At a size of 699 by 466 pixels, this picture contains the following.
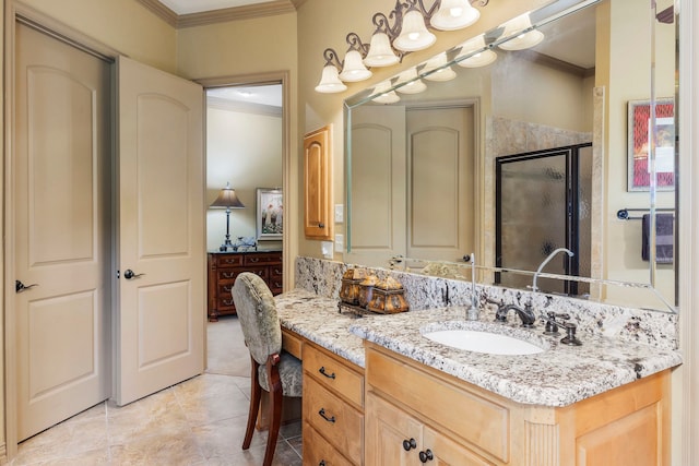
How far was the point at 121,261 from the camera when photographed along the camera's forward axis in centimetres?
268

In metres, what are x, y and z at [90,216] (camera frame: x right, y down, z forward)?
(-1.65, -0.10, 2.65)

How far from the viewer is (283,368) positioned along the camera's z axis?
2.01 m

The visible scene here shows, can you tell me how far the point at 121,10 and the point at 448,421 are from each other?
126 inches

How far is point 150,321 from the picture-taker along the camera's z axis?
2865 mm

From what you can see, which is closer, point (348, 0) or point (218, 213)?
point (348, 0)

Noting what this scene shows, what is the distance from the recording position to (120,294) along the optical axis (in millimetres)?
2686

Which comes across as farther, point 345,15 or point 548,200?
point 345,15

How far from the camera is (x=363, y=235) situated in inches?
93.0

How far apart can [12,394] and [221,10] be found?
277 centimetres

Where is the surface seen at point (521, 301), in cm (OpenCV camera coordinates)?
(59, 24, 144)

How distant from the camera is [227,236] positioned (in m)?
5.36

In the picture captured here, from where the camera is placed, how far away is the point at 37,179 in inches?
91.7

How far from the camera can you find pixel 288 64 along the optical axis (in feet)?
9.80

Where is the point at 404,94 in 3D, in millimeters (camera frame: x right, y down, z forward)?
(273, -686, 2066)

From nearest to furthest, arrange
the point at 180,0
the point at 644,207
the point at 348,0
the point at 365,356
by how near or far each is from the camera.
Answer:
the point at 644,207, the point at 365,356, the point at 348,0, the point at 180,0

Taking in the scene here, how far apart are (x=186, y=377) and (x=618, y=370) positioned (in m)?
2.96

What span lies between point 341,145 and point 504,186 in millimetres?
1204

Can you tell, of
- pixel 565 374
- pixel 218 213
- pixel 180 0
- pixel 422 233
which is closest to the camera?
pixel 565 374

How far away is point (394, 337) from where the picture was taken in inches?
46.6

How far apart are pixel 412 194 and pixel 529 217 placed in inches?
25.7

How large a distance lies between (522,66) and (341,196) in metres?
1.30
